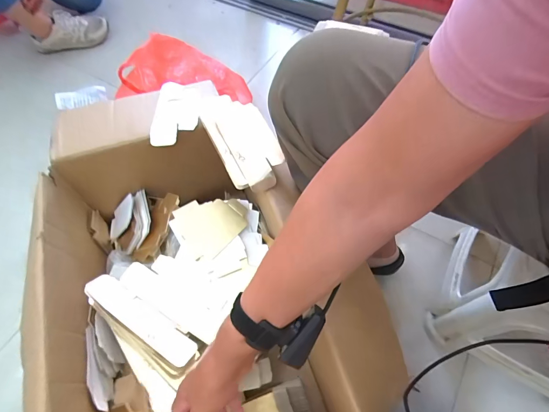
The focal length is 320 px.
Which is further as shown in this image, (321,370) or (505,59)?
(321,370)

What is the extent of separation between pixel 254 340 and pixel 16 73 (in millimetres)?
1286

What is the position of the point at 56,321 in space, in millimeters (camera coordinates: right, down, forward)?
(-298, 158, 443)

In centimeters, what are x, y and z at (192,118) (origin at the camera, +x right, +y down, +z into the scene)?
(-14.9, -15.9, 58.8)

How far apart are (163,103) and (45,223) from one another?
0.287 metres

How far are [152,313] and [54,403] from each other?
157mm

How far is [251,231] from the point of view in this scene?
0.588 meters

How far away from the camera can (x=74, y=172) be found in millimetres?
580

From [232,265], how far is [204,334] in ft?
0.380

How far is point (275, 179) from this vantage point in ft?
1.673

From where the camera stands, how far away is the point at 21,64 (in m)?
1.094

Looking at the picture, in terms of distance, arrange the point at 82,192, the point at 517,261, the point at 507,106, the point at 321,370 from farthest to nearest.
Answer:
the point at 82,192, the point at 321,370, the point at 517,261, the point at 507,106

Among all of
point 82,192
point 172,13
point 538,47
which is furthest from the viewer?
point 172,13

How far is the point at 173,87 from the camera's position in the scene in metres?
0.658

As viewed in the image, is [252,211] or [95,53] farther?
[95,53]

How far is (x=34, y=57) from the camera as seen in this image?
1103mm

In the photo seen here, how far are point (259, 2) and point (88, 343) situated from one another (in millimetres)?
1256

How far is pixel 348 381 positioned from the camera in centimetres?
37.9

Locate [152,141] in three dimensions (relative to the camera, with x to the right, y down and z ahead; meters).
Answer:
(-0.208, -0.110, 0.551)

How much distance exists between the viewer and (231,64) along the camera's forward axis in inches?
50.32

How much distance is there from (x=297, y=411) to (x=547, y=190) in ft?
1.582

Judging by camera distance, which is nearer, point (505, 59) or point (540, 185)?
point (505, 59)

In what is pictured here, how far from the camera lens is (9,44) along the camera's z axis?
1076 millimetres
